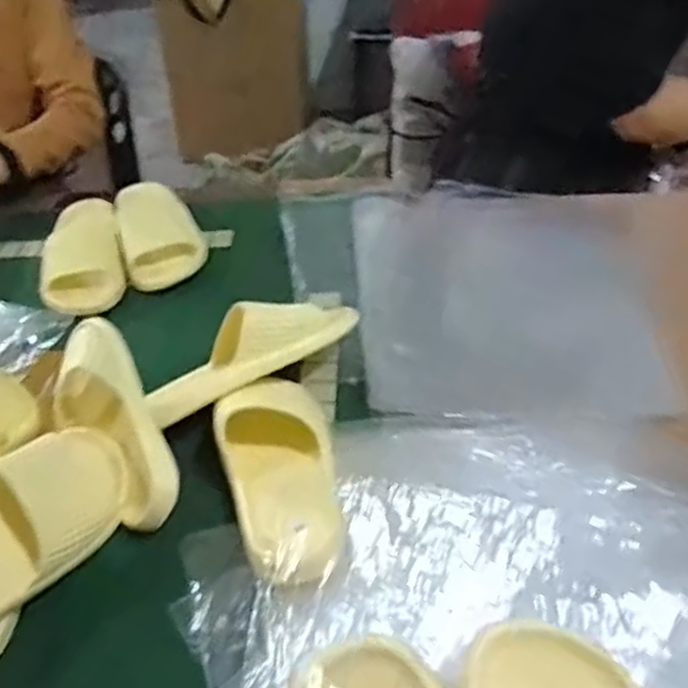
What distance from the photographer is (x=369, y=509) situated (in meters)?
0.520

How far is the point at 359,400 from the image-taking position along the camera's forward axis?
0.757 m

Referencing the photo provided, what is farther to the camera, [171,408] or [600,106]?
[600,106]

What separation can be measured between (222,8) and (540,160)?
127.6cm

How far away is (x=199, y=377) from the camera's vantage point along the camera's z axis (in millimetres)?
723

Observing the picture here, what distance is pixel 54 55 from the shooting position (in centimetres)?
111.5

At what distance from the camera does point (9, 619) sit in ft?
1.802

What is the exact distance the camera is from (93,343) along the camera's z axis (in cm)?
67.1

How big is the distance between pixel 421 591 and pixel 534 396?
1.033ft

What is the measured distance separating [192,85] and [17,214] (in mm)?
1209

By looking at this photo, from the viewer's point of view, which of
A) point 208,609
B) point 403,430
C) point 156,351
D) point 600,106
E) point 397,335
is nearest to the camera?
point 208,609

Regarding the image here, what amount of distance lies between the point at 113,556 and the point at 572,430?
0.439 meters

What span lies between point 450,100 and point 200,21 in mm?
1096

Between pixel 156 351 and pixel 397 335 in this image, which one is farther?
pixel 156 351

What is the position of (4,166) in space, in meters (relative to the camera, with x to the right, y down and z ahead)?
(-0.486, -0.254, 1.043)

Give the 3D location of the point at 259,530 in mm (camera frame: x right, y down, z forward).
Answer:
(-71, 158, 613)

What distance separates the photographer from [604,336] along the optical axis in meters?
0.784

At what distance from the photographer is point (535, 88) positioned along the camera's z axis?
1.140m

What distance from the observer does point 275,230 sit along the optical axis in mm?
991

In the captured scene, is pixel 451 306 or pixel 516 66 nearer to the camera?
pixel 451 306

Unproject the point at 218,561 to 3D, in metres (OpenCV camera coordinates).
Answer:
(-0.105, 0.184, 0.605)

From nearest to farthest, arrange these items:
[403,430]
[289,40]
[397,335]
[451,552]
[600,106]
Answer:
[451,552], [403,430], [397,335], [600,106], [289,40]

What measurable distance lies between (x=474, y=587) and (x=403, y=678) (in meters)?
0.092
